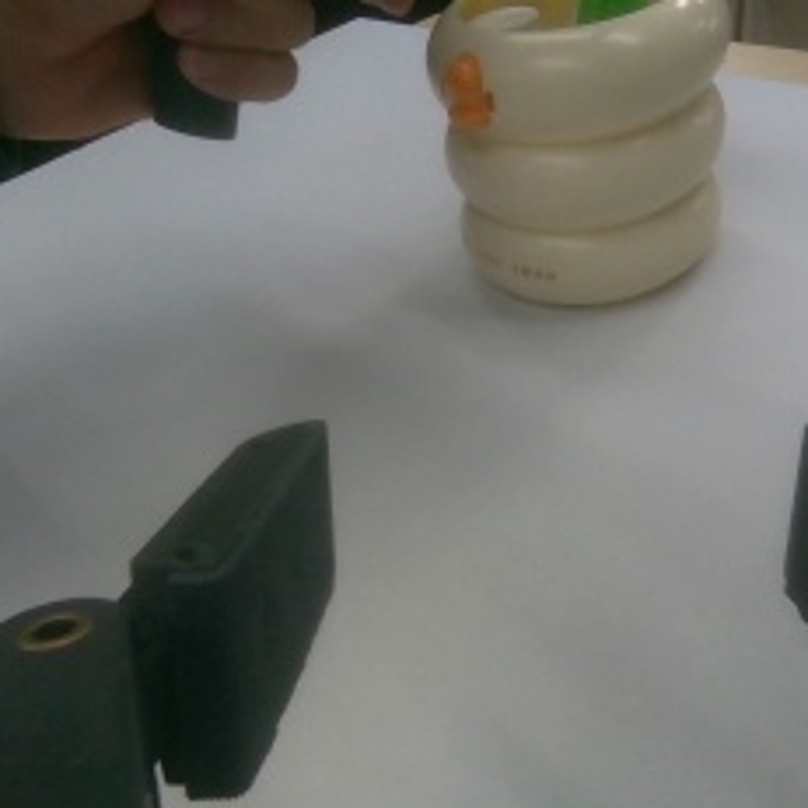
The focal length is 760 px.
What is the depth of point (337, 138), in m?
0.438
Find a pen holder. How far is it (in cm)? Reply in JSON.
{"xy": [582, 103], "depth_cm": 23.1}
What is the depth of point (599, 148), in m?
0.246
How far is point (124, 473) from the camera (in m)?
0.263
